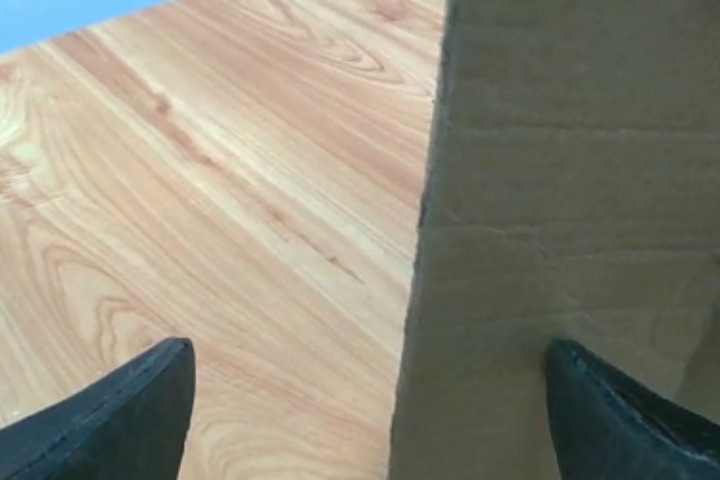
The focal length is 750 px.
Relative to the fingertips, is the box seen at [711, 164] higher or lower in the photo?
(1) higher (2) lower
1
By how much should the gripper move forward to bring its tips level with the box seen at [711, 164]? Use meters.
0.008 m
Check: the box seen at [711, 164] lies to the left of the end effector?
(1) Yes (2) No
2
